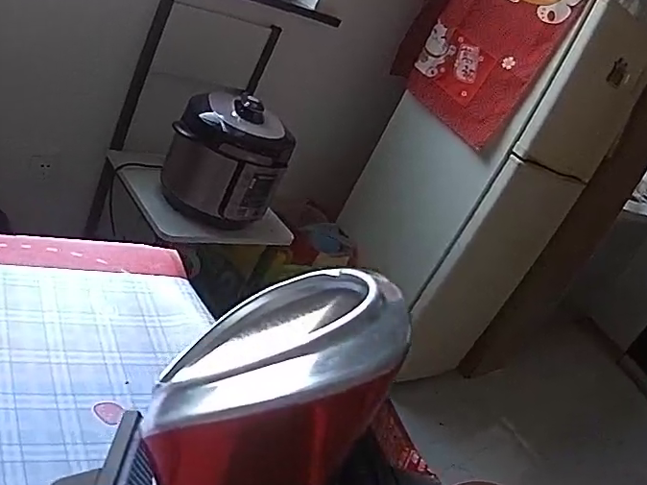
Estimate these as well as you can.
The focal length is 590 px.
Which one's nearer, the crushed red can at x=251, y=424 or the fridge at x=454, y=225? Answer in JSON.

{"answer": "crushed red can"}

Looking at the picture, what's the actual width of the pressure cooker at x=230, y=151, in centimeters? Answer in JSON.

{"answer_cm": 26.2}

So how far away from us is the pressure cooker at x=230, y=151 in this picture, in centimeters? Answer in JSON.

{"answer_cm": 125.9}

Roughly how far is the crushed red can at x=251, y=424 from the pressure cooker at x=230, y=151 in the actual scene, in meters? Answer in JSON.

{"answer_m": 1.211}

